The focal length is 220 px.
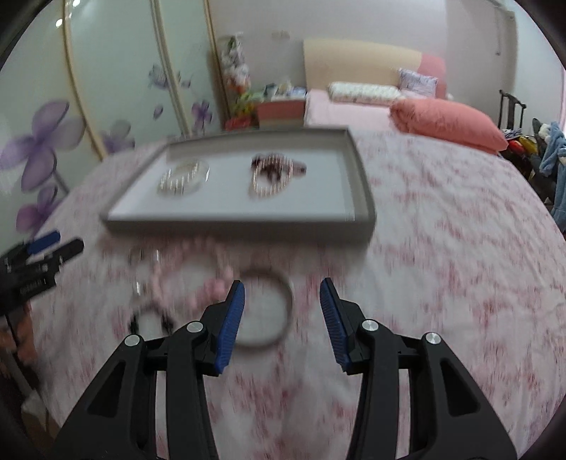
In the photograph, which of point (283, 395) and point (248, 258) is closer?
point (283, 395)

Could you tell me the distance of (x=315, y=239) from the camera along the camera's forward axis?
0.599 ft

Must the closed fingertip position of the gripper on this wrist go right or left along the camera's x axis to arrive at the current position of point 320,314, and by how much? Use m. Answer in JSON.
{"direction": "right", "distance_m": 0.026}

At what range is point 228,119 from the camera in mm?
2168

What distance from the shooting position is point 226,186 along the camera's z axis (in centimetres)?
27.0

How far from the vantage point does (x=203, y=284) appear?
0.174 meters

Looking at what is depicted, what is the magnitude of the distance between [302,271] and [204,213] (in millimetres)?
134

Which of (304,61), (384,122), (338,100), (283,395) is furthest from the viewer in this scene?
(304,61)

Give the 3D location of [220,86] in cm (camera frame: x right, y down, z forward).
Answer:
(-65.5, -151.3, 188.3)

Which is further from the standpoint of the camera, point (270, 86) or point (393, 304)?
point (270, 86)

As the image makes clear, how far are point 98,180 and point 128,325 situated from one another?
1.463ft

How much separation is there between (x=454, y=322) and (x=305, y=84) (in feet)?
7.514

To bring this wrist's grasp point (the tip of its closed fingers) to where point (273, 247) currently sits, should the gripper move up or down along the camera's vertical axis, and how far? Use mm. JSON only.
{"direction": "up", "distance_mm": 20}

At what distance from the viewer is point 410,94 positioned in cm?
143.7

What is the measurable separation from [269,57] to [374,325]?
2352mm

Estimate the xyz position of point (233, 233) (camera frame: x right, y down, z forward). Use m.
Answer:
(-0.043, 0.003, 0.190)

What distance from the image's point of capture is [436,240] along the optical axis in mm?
179

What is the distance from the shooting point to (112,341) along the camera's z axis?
13.3 cm

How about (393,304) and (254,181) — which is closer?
(393,304)

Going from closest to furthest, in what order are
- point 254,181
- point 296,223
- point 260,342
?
point 260,342, point 296,223, point 254,181

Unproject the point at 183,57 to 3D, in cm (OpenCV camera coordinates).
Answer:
(-78.7, -135.4, 118.3)

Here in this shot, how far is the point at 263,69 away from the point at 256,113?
1.695 ft

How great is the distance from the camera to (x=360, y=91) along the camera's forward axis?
1459mm

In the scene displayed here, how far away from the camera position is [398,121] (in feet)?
3.681

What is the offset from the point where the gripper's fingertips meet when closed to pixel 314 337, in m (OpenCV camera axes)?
(0.021, 0.038, 0.007)

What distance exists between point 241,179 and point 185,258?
12.9 centimetres

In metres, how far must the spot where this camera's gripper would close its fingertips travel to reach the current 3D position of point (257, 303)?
0.042
